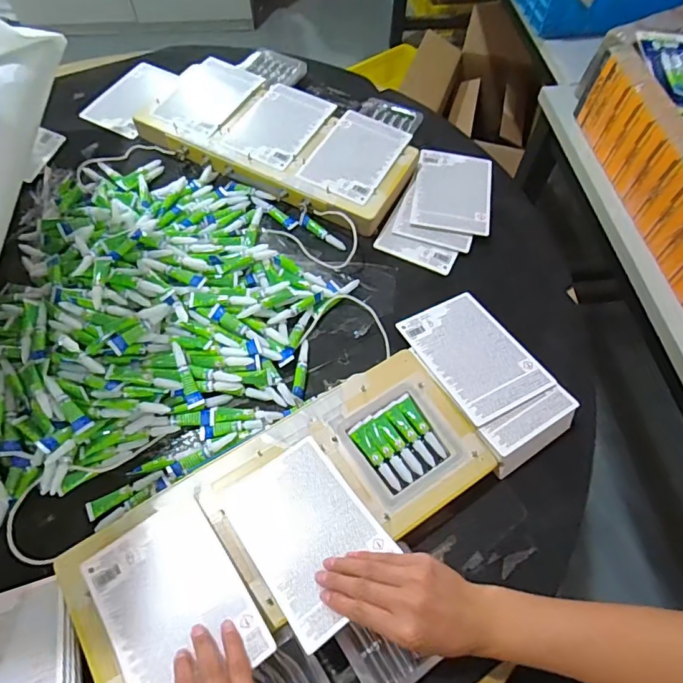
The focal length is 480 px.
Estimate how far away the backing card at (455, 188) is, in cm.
74.4
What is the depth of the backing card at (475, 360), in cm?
59.5
